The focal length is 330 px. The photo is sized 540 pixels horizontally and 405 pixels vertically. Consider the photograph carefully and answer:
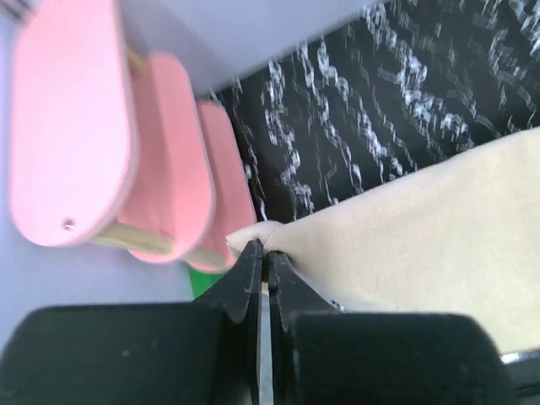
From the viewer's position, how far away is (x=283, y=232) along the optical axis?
0.493ft

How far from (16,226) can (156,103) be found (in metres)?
0.295

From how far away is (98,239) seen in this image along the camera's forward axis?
0.359m

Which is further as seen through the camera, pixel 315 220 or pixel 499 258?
pixel 499 258

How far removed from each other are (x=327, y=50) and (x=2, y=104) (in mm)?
588

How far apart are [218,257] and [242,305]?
53.9 centimetres

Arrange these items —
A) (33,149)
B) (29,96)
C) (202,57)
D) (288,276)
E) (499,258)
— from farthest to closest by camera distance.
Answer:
(202,57) → (29,96) → (33,149) → (499,258) → (288,276)

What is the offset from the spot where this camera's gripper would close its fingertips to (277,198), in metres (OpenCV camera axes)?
(0.014, -0.033, 0.510)

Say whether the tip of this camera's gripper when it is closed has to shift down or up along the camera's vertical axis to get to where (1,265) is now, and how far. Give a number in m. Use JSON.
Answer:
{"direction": "down", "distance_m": 0.045}

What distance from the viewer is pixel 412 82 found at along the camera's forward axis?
623 mm

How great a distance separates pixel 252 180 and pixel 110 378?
664 millimetres

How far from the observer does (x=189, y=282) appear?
2.192 ft

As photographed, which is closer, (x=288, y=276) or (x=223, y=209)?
(x=288, y=276)

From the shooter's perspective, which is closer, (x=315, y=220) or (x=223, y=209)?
(x=315, y=220)

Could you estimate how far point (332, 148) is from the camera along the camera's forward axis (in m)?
0.646

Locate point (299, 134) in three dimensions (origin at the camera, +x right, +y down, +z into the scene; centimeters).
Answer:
(5.7, -14.7, 67.9)

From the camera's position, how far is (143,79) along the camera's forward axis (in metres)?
0.595

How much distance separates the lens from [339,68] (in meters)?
0.686

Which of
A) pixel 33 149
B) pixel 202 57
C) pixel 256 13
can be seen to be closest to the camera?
pixel 33 149

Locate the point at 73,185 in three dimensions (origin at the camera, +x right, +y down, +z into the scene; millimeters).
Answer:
(-210, -22, 347)

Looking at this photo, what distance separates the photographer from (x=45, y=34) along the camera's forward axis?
1.457ft

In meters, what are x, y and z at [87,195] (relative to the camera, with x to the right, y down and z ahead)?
(-0.189, -0.011, 0.336)

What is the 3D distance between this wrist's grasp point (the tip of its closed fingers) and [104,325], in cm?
11.8

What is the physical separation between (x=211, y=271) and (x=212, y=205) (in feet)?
0.691

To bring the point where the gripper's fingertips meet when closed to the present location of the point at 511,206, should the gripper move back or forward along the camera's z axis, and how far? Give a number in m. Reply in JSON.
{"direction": "forward", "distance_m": 0.029}

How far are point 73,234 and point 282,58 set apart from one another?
596mm

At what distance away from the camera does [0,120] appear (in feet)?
1.368
